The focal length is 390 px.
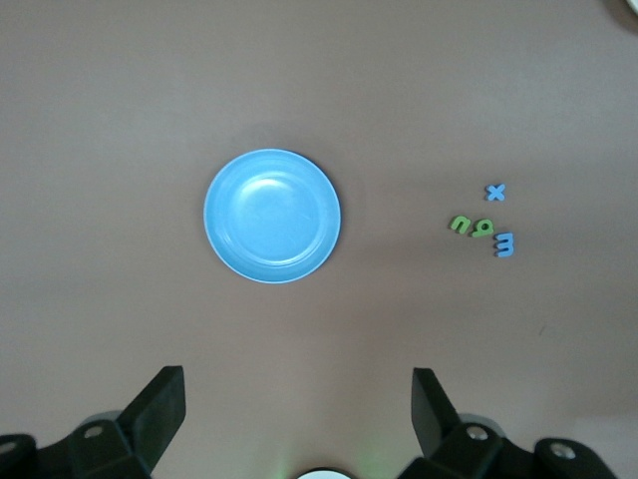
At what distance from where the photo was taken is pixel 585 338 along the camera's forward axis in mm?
636

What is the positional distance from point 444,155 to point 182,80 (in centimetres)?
39.1

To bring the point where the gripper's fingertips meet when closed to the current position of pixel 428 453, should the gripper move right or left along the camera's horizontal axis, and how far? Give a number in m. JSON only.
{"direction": "right", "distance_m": 0.046}

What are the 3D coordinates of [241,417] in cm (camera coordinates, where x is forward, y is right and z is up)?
(67.3, -14.1, -30.4)

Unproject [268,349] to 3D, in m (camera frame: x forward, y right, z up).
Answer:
(0.642, -0.089, -0.176)

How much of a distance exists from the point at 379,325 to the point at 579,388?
0.369 metres

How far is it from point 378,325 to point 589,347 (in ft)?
1.174

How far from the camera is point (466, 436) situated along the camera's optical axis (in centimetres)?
10.3

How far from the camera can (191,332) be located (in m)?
0.635

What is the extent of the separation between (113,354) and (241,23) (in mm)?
558

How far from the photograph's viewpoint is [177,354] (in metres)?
0.645

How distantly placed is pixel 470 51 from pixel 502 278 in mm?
343

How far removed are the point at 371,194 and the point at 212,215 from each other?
0.238 meters

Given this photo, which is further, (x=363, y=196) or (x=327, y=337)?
(x=327, y=337)

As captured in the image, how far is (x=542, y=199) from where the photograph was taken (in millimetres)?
583

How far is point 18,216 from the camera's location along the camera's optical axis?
59.1 cm

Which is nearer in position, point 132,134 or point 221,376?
point 132,134

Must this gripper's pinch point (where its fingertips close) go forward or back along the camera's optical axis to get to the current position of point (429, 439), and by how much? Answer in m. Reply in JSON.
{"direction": "back", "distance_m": 0.037}

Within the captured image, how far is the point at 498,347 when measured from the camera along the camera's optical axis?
2.100 ft

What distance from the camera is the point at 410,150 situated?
567mm

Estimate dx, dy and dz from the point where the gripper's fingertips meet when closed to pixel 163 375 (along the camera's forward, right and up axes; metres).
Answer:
(-0.025, -0.047, 0.014)

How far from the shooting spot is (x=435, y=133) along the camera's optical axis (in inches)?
22.08

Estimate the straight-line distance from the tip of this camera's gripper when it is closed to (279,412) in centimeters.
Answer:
56.0

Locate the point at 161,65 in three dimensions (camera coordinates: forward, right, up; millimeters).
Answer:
(540, -226, 251)

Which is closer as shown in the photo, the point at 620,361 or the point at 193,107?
the point at 193,107
